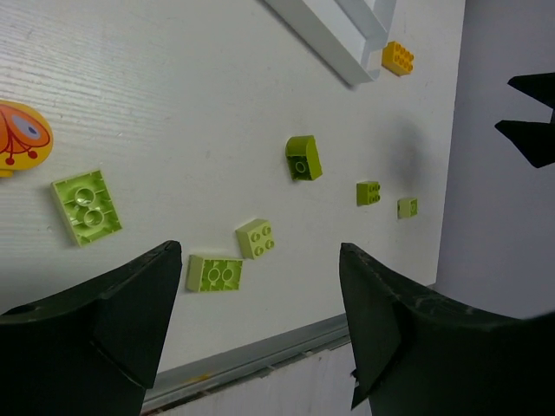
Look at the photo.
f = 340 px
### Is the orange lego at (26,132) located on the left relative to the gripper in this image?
Yes.

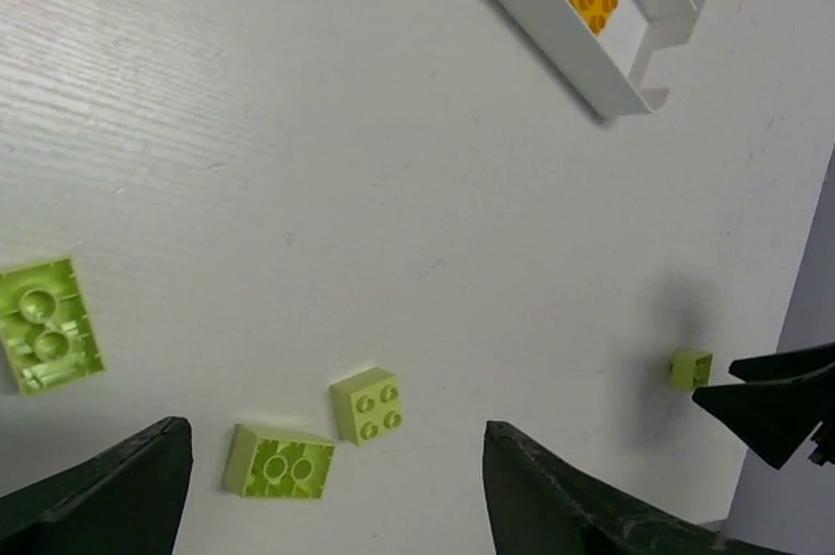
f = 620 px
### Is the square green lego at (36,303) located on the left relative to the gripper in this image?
Yes.

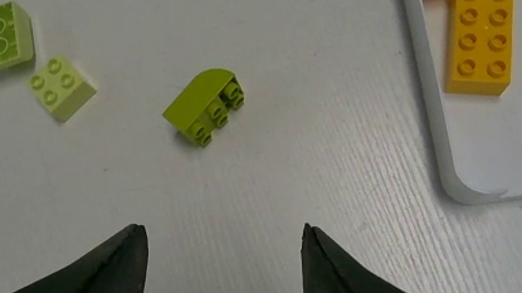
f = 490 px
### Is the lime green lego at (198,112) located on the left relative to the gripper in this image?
Yes.

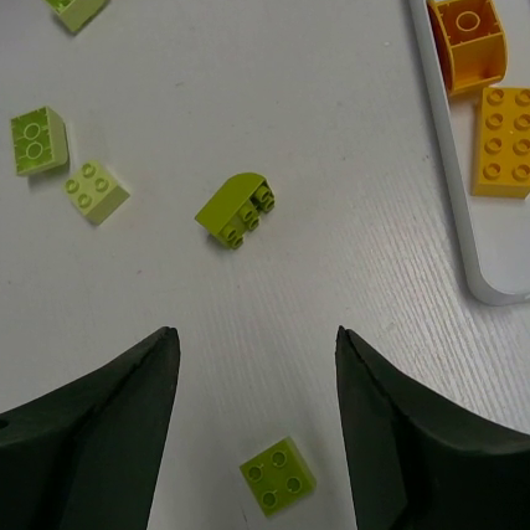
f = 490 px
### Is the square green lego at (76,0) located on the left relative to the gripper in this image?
Yes.

